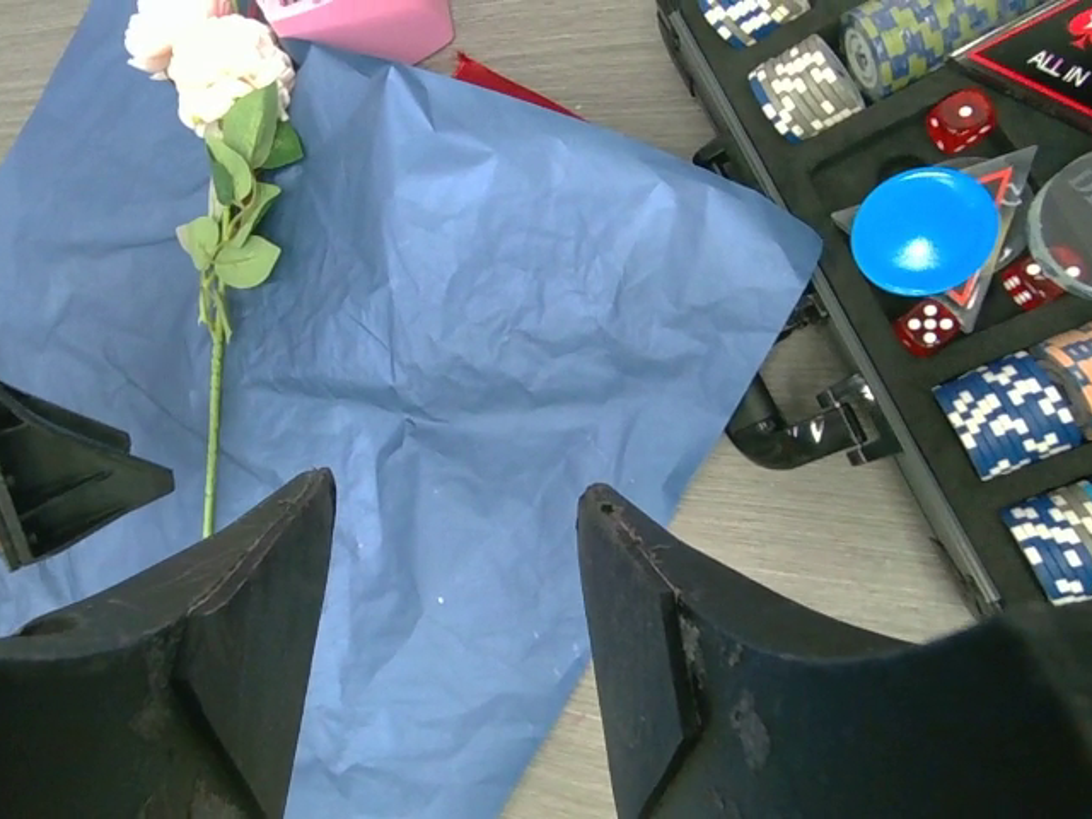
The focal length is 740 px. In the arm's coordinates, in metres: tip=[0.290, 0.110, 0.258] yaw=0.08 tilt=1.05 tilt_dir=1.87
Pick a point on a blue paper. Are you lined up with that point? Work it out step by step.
Blue paper: pixel (509, 323)
Going straight down, the gripper lands at: (631, 504)
Gap right in the image: about -0.053 m
Gap up in the image: about 0.090 m
Image right, in the arm's axes = (cos(yaw), sin(yaw)) = (cos(0.08), sin(0.08)) = (0.997, 0.080)
Image up, in the arm's axes = (-sin(yaw), cos(yaw)) = (-0.080, 0.997)
Move = gap right * image right + gap up * image up = -0.053 * (0.997, 0.080) + 0.090 * (-0.080, 0.997) = (-0.060, 0.085) m
Target = tip + move = (0.290, 0.110) + (-0.060, 0.085) = (0.230, 0.195) m
Length of the move = sqrt((-0.060)^2 + 0.085^2) = 0.104 m
Lined up (within 0.02 m)? 0.104 >= 0.02, so no
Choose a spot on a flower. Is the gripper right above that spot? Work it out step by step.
Flower: pixel (229, 58)
Going straight down, the gripper lands at: (631, 504)
Gap right in the image: about -0.213 m
Gap up in the image: about 0.254 m
Image right, in the arm's axes = (cos(yaw), sin(yaw)) = (cos(0.08), sin(0.08)) = (0.997, 0.080)
Image up, in the arm's axes = (-sin(yaw), cos(yaw)) = (-0.080, 0.997)
Move = gap right * image right + gap up * image up = -0.213 * (0.997, 0.080) + 0.254 * (-0.080, 0.997) = (-0.233, 0.236) m
Target = tip + move = (0.290, 0.110) + (-0.233, 0.236) = (0.057, 0.346) m
Length of the move = sqrt((-0.233)^2 + 0.236^2) = 0.332 m
Lined up (within 0.02 m)? 0.332 >= 0.02, so no
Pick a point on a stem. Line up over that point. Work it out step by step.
Stem: pixel (219, 345)
Going straight down, the gripper lands at: (631, 504)
Gap right in the image: about -0.245 m
Gap up in the image: about 0.097 m
Image right, in the arm's axes = (cos(yaw), sin(yaw)) = (cos(0.08), sin(0.08)) = (0.997, 0.080)
Image up, in the arm's axes = (-sin(yaw), cos(yaw)) = (-0.080, 0.997)
Move = gap right * image right + gap up * image up = -0.245 * (0.997, 0.080) + 0.097 * (-0.080, 0.997) = (-0.252, 0.077) m
Target = tip + move = (0.290, 0.110) + (-0.252, 0.077) = (0.038, 0.187) m
Length of the move = sqrt((-0.252)^2 + 0.077^2) = 0.264 m
Lined up before the move (within 0.02 m)? 0.264 >= 0.02, so no
